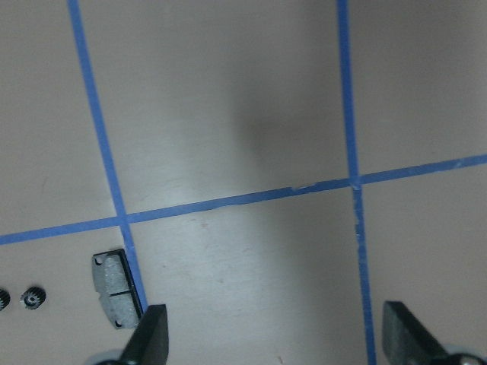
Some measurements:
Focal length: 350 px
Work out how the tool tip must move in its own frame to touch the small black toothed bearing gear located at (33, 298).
Shift 24.7 cm left, 9.3 cm down and 21.9 cm forward.
